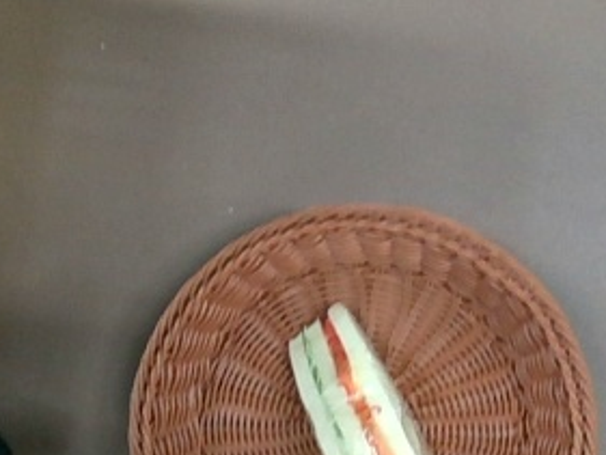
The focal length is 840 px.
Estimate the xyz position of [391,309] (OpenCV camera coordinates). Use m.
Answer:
(0.060, 0.055, 0.556)

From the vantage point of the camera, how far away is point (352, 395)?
482 mm

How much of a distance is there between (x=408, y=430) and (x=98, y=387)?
9.17 inches

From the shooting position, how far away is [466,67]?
0.572 metres

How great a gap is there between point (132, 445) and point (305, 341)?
0.419 feet

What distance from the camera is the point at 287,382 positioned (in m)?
0.551

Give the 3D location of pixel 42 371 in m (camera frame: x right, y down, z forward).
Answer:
(-0.183, 0.103, 0.591)

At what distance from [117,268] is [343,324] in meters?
0.169

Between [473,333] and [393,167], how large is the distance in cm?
12.4

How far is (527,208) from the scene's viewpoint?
564 millimetres

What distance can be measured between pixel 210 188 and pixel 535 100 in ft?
0.743

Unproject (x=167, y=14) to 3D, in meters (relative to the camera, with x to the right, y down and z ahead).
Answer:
(-0.089, -0.140, 0.592)

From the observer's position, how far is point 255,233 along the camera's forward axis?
0.524 m

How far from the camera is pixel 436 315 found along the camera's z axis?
55.2 centimetres

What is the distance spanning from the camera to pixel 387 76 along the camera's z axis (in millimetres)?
576

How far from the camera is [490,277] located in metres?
0.516

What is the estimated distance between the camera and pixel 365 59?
57.8cm

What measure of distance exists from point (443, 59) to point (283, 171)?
0.129m
